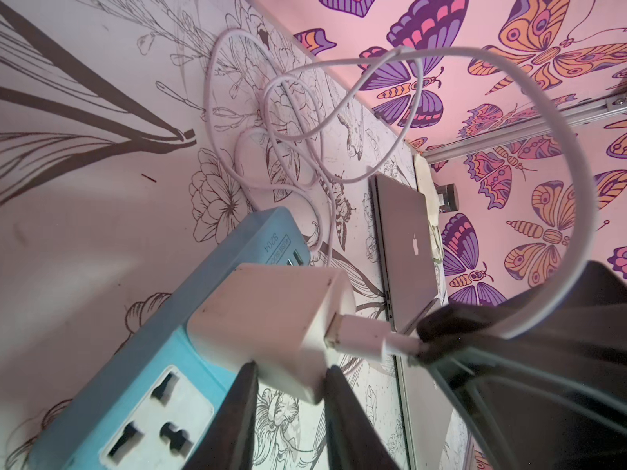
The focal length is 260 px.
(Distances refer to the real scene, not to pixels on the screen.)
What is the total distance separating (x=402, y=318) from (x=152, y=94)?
1.284ft

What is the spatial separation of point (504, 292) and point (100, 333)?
88.0 cm

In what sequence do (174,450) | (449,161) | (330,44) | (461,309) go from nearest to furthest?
(461,309), (174,450), (330,44), (449,161)

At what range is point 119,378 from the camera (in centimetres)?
9.5

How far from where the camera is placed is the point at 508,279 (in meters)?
0.744

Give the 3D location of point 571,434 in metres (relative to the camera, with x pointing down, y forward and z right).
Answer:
(0.059, 0.091, 0.080)

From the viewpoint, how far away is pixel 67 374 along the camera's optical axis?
9.8 centimetres

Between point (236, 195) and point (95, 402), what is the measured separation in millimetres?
127

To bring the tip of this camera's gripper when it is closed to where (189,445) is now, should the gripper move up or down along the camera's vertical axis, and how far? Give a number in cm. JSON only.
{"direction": "down", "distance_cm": 3.3}

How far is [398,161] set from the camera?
0.539 meters

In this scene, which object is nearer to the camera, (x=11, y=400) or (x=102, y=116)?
(x=11, y=400)

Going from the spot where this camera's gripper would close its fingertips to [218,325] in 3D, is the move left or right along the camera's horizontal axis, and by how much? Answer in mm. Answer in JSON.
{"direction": "left", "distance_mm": 29}

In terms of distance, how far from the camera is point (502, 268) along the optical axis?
749 mm

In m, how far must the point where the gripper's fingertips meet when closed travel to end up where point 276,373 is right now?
0.011

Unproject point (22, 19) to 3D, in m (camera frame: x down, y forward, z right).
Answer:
(-0.084, 0.097, -0.121)

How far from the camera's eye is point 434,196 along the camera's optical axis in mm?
706

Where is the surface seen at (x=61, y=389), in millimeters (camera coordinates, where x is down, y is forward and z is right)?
(57, 96, -100)

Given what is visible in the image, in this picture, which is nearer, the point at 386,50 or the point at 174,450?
the point at 174,450

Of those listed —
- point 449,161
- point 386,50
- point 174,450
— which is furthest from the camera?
point 449,161

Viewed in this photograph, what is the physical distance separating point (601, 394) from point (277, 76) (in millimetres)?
259

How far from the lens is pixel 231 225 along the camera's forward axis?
0.176m

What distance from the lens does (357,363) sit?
29.6 cm

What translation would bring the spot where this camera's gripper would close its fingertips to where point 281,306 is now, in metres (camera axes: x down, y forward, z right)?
(-0.024, 0.003, -0.004)

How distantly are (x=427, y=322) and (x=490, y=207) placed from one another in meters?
0.818

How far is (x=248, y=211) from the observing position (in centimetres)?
19.0

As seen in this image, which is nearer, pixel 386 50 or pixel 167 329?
pixel 167 329

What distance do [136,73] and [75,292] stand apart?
109 millimetres
